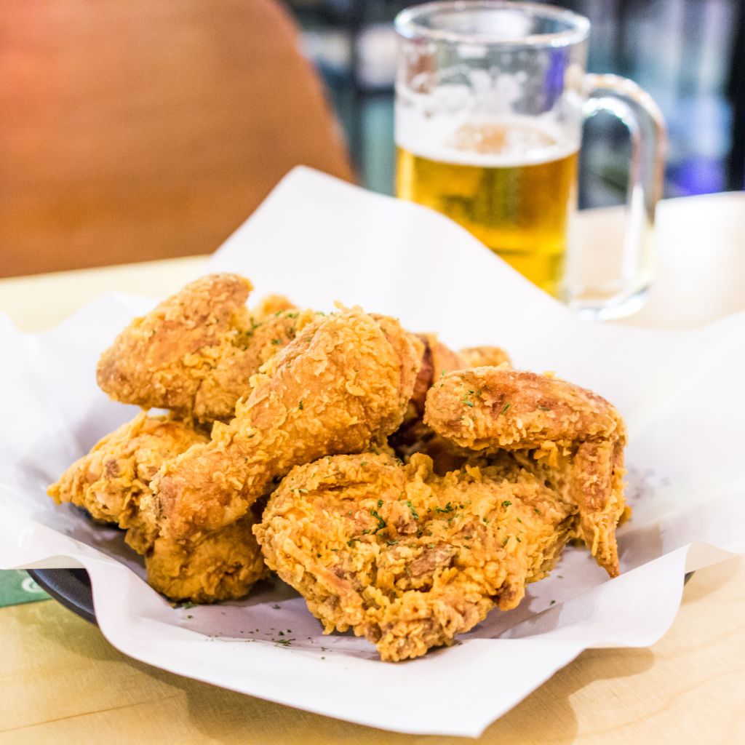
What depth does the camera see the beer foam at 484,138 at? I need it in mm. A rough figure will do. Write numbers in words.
six hundred eighty-seven millimetres

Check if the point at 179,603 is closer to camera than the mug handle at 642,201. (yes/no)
yes

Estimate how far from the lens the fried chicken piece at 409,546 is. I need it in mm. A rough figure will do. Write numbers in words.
four hundred ninety-three millimetres

